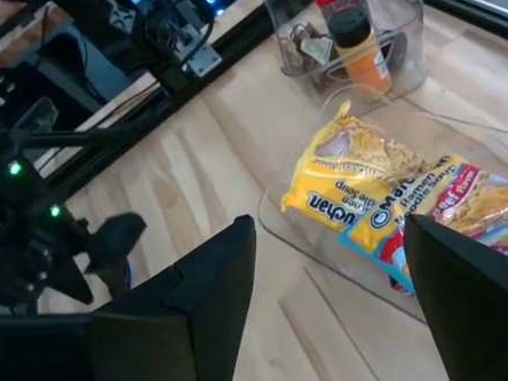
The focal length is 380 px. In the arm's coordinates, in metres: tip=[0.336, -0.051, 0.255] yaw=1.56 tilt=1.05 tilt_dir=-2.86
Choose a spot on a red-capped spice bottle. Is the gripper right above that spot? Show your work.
Red-capped spice bottle: at (347, 15)
Spot straight below the gripper: (461, 363)
Error right in the picture ≈ -0.029 m
Error up in the picture ≈ 0.337 m
Picture right, in the arm's axes = (cos(yaw), sin(yaw)) = (cos(1.56), sin(1.56)) = (0.011, 1.000)
Picture up, in the arm's axes = (-sin(yaw), cos(yaw)) = (-1.000, 0.011)
Move = error right × picture right + error up × picture up = -0.029 × (0.011, 1.000) + 0.337 × (-1.000, 0.011) = (-0.337, -0.025) m
Goal = tip + move = (0.336, -0.051) + (-0.337, -0.025) = (-0.001, -0.076) m
Distance to move = √((-0.337)² + (-0.025)²) = 0.338 m
Lined up (within 0.02 m)? 0.338 ≥ 0.02, so no
